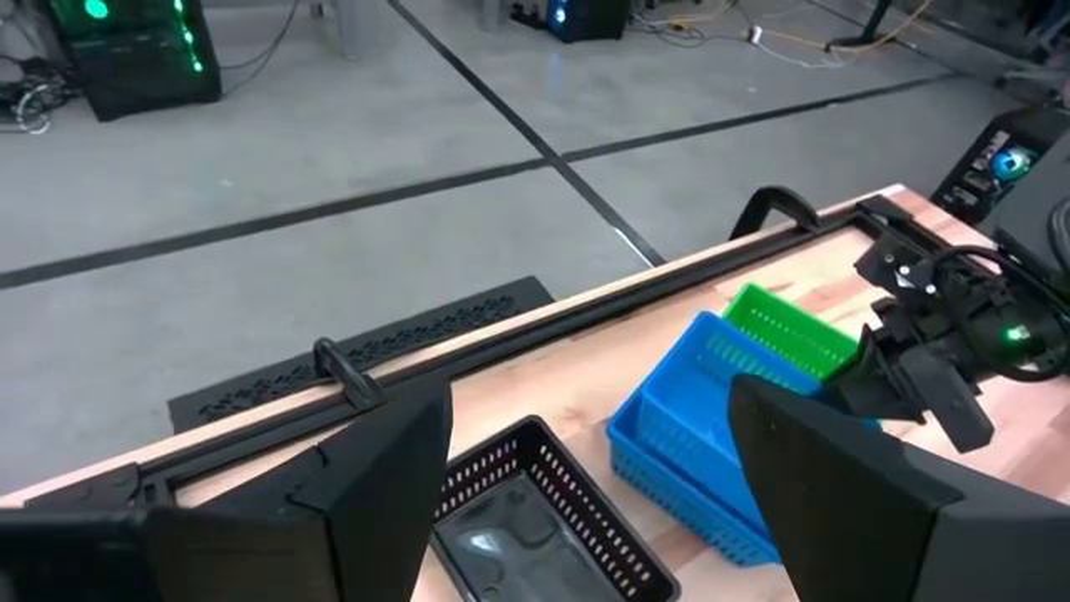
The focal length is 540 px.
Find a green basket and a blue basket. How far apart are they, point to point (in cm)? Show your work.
Green basket: pixel (778, 325), depth: about 53.0 cm
Blue basket: pixel (696, 509), depth: about 38.8 cm
Difference in the image plane: about 17.6 cm
Depth difference = 53.0 - 38.8 = 14.2 cm
Distance = sqrt(difference in the image plane^2 + depth difference^2) = sqrt(17.6^2 + 14.2^2) = 22.6 cm
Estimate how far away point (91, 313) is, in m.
1.51
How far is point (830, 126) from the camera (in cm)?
293.1
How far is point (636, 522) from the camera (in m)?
0.42
